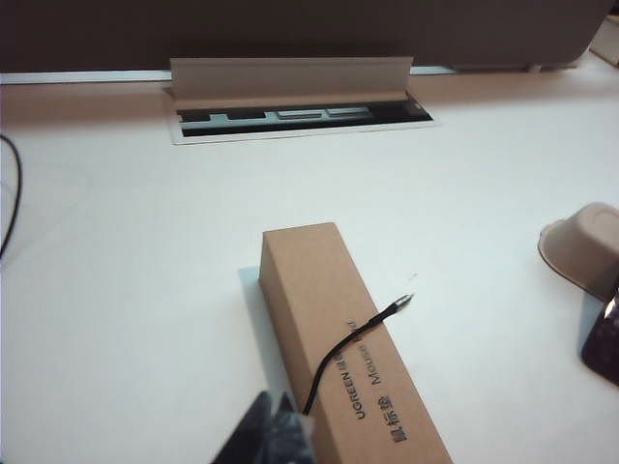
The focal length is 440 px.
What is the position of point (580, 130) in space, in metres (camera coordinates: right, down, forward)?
(0.435, -0.169, 0.730)

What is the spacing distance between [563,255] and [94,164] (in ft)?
1.72

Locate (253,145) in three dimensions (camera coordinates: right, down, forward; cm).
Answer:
(-8.1, -11.2, 55.8)

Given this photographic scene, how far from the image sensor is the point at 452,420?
1.138 ft

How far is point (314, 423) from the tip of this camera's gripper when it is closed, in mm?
217

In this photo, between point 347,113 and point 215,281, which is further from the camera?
point 347,113

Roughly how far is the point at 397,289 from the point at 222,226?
187 mm

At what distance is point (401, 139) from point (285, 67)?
19.4 centimetres

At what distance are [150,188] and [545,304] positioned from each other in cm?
42.9

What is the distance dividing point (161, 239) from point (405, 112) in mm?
429

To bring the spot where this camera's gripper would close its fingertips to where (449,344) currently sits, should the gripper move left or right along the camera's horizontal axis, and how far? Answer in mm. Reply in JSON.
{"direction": "right", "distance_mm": 127}

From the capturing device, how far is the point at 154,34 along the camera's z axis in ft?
1.86

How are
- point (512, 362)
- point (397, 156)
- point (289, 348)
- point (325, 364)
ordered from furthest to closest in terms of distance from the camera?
point (397, 156) > point (512, 362) > point (289, 348) > point (325, 364)

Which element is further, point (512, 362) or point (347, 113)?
point (347, 113)

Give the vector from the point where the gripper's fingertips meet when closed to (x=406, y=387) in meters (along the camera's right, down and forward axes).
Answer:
(0.067, 0.063, 0.194)

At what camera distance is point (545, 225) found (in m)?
0.54

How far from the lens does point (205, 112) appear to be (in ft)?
1.95

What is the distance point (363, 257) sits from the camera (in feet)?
1.49

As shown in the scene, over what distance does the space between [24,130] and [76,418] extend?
14.24 inches

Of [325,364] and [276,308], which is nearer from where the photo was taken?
[325,364]

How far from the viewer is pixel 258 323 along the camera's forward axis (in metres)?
0.38

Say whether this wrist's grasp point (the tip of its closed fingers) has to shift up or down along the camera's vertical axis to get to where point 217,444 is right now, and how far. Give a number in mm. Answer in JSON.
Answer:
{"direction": "down", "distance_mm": 110}

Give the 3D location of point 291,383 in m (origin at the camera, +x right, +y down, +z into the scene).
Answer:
(-0.020, 0.117, 0.342)

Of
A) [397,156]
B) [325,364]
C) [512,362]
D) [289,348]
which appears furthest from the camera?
[397,156]

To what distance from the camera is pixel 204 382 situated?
33.7cm

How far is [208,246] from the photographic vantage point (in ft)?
1.41

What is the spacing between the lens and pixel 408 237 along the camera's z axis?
486 mm
